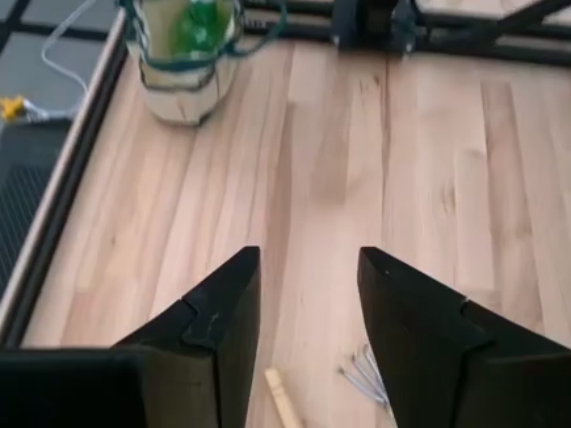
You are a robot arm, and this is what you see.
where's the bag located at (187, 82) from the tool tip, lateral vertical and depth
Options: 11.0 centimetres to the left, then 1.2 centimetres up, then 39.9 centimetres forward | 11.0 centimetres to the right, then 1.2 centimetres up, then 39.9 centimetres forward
11.0 centimetres to the left, then 1.2 centimetres up, then 39.9 centimetres forward
